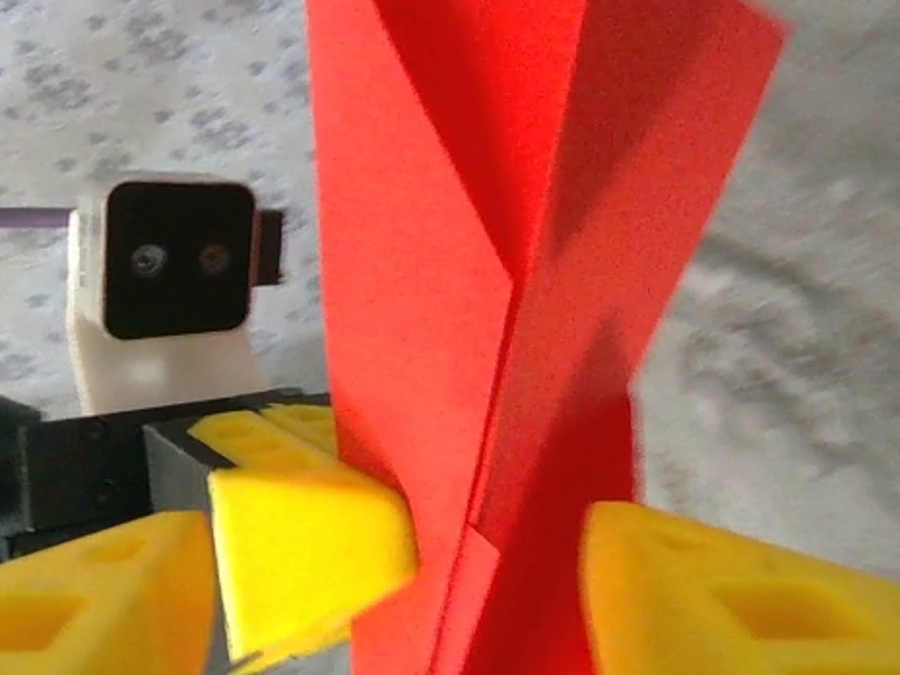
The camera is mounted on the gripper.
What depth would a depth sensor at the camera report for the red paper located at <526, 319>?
4.5 inches
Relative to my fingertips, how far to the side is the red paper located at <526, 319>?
right: 0.8 inches
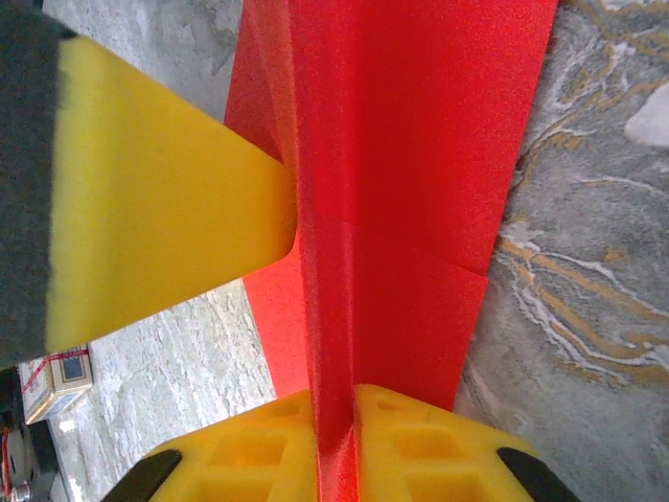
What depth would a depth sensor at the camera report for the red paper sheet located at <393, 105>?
3.3 inches
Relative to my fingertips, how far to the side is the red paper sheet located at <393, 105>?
right: 0.4 inches
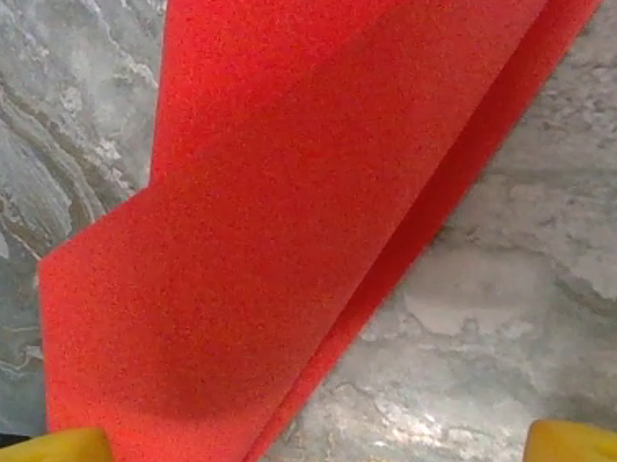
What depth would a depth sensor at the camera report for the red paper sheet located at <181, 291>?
4.0 inches
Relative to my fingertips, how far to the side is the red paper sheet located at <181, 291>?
left: 0.8 inches
